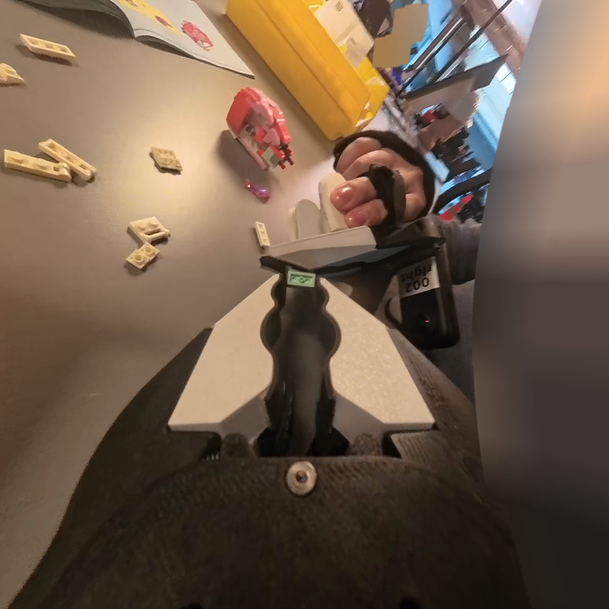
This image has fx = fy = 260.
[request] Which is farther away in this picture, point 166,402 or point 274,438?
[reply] Point 274,438
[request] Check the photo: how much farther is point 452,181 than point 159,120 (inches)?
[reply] Approx. 171 inches
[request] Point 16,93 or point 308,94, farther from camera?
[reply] Point 308,94
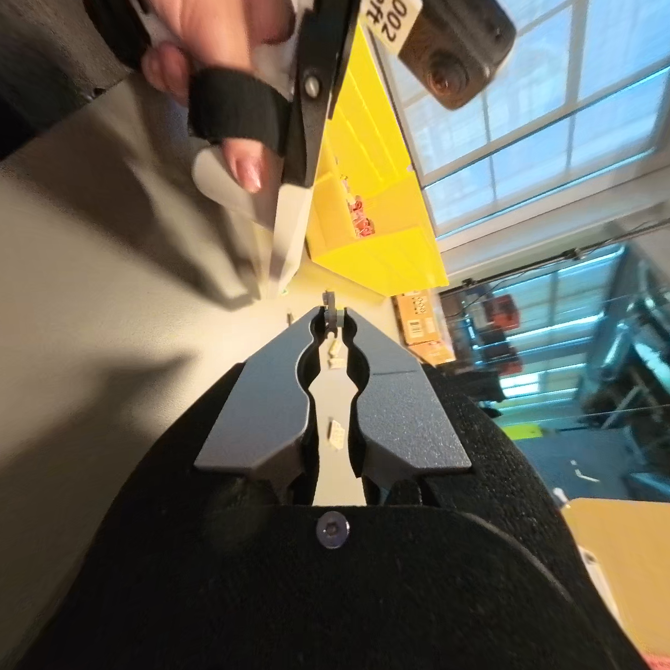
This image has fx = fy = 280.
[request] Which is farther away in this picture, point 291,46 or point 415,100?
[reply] Point 415,100
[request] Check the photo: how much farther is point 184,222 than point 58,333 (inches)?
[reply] Approx. 2 inches
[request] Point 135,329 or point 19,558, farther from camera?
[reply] Point 135,329
